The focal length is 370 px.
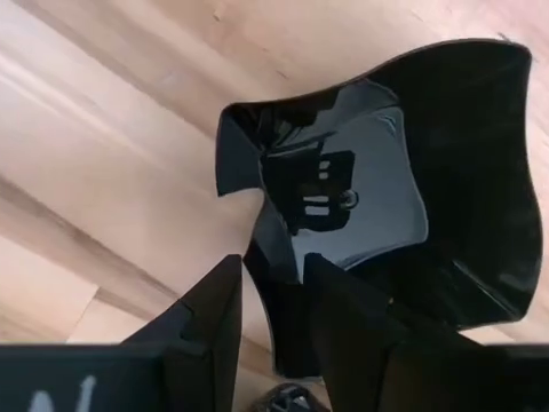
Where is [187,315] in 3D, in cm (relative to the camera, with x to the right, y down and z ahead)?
(-1.6, 2.0, 6.7)

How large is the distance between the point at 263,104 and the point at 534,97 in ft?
0.34

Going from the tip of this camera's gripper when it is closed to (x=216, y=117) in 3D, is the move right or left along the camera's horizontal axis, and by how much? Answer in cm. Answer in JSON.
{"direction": "left", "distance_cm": 2.0}

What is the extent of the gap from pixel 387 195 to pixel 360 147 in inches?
0.79

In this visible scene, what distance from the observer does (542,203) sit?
15.7cm

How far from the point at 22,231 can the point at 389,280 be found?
13.2 cm

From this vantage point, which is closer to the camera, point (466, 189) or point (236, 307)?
point (236, 307)

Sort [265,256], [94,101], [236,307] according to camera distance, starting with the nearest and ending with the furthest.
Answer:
1. [236,307]
2. [94,101]
3. [265,256]

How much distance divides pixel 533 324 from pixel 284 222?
12.7cm

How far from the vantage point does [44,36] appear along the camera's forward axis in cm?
10.5

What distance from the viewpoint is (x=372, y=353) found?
6.5 cm

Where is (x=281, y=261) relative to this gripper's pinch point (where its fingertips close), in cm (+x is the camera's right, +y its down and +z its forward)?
(0.2, 0.0, 2.7)

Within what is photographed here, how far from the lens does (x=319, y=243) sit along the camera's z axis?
0.449 feet

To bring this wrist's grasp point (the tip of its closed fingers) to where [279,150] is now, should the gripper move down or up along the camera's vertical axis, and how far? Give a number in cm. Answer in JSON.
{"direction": "up", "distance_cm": 3.9}

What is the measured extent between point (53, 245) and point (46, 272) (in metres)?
0.01

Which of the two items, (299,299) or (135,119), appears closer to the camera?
(135,119)

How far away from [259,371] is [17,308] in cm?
9.5

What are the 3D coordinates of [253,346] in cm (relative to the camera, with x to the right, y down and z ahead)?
(-0.9, 5.6, 14.7)

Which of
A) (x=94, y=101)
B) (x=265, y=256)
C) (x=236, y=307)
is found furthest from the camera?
(x=265, y=256)

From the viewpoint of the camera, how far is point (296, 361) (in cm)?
14.8

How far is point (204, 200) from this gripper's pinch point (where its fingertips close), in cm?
3.8

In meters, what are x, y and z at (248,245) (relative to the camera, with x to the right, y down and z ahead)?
(-0.010, 0.014, 0.135)

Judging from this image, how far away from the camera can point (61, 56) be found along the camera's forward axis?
108 millimetres

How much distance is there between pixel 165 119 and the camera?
119 millimetres

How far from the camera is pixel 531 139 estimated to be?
0.488 ft

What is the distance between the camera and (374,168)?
13.2 centimetres

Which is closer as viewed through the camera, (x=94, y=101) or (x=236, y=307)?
(x=236, y=307)
